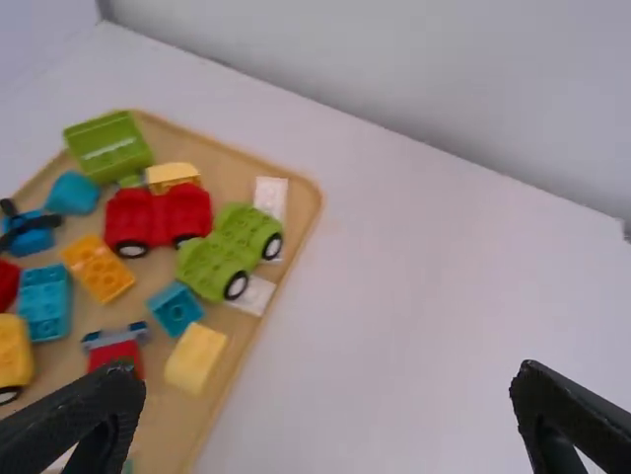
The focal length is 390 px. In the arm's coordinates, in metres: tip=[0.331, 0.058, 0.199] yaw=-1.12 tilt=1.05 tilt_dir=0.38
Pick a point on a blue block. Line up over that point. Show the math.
Blue block: at (174, 306)
Spot straight below the gripper: (287, 457)
Gap right in the image ≈ -0.098 m
Gap up in the image ≈ 0.104 m
Image right, in the arm's axes = (cos(yaw), sin(yaw)) = (cos(-1.12), sin(-1.12)) = (0.436, -0.900)
Image up, in the arm's axes = (-sin(yaw), cos(yaw)) = (0.900, 0.436)
Move = gap right × image right + gap up × image up = -0.098 × (0.436, -0.900) + 0.104 × (0.900, 0.436) = (0.051, 0.134) m
Target = tip + move = (0.331, 0.058) + (0.051, 0.134) = (0.382, 0.192) m
Length of the move = √(0.051² + 0.134²) = 0.143 m
Already lined up (within 0.02 m)? 0.143 ≥ 0.02, so no
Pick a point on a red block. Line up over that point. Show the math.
Red block: at (10, 272)
Spot straight below the gripper: (287, 457)
Gap right in the image ≈ -0.232 m
Gap up in the image ≈ 0.127 m
Image right, in the arm's axes = (cos(yaw), sin(yaw)) = (cos(-1.12), sin(-1.12)) = (0.436, -0.900)
Image up, in the arm's axes = (-sin(yaw), cos(yaw)) = (0.900, 0.436)
Move = gap right × image right + gap up × image up = -0.232 × (0.436, -0.900) + 0.127 × (0.900, 0.436) = (0.013, 0.264) m
Target = tip + move = (0.331, 0.058) + (0.013, 0.264) = (0.344, 0.322) m
Length of the move = √(0.013² + 0.264²) = 0.264 m
Already lined up (within 0.02 m)? 0.264 ≥ 0.02, so no
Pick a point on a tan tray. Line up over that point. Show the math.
Tan tray: at (175, 420)
Spot straight below the gripper: (287, 457)
Gap right in the image ≈ -0.086 m
Gap up in the image ≈ 0.024 m
Image right, in the arm's axes = (cos(yaw), sin(yaw)) = (cos(-1.12), sin(-1.12)) = (0.436, -0.900)
Image up, in the arm's axes = (-sin(yaw), cos(yaw)) = (0.900, 0.436)
Move = gap right × image right + gap up × image up = -0.086 × (0.436, -0.900) + 0.024 × (0.900, 0.436) = (-0.016, 0.088) m
Target = tip + move = (0.331, 0.058) + (-0.016, 0.088) = (0.315, 0.146) m
Length of the move = √((-0.016)² + 0.088²) = 0.089 m
Already lined up (within 0.02 m)? 0.089 ≥ 0.02, so no
